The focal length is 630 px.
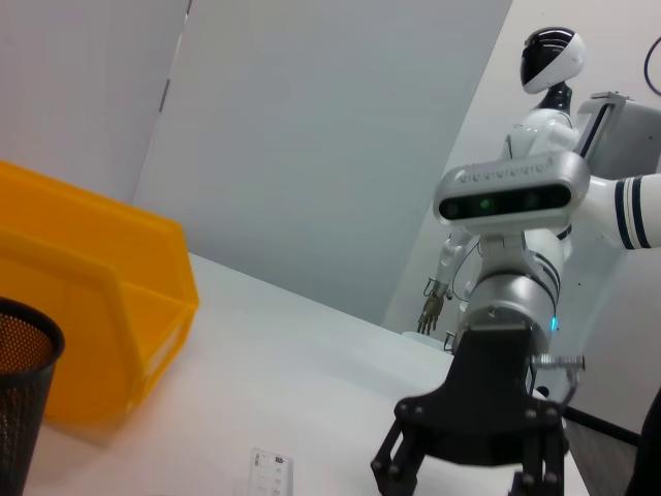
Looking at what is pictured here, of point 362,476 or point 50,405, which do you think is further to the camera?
point 362,476

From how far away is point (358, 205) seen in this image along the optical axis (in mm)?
882

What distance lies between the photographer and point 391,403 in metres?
0.609

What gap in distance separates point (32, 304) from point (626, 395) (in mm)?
2906

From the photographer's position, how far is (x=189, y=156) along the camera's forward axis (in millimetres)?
858

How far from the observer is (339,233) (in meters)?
0.892

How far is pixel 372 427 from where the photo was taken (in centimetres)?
55.1

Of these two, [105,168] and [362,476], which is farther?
[105,168]

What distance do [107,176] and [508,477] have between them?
0.556 metres

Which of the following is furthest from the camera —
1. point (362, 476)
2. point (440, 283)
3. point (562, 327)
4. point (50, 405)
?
point (440, 283)

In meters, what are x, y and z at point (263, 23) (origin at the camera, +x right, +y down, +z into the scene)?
(-0.076, -0.293, 0.815)

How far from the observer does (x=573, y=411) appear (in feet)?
9.254

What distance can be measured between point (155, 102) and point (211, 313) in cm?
31.5

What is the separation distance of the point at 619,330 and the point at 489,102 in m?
1.134

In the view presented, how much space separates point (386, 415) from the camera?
1.909 feet

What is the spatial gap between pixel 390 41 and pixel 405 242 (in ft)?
0.895

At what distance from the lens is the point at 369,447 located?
51.7cm

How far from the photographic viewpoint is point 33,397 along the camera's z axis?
28.8 cm

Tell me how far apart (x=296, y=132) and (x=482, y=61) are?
0.868 ft

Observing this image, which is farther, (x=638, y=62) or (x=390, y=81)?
(x=638, y=62)

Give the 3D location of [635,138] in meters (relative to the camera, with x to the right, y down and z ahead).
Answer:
(0.910, -0.326, 1.853)

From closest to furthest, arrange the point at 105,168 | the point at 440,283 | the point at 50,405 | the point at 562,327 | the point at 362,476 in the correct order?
the point at 50,405
the point at 362,476
the point at 105,168
the point at 562,327
the point at 440,283

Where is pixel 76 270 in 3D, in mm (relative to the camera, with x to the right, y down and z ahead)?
(-146, 12, 375)
